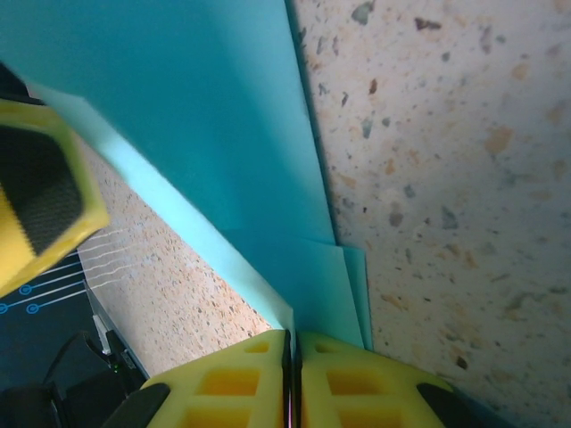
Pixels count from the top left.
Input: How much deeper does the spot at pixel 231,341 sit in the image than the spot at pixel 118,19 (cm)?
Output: 7.0
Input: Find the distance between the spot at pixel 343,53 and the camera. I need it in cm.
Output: 6.2
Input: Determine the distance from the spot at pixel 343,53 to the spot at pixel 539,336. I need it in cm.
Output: 5.4
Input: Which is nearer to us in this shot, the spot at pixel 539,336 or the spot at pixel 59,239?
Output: spot at pixel 539,336
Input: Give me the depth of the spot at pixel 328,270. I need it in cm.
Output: 7.7
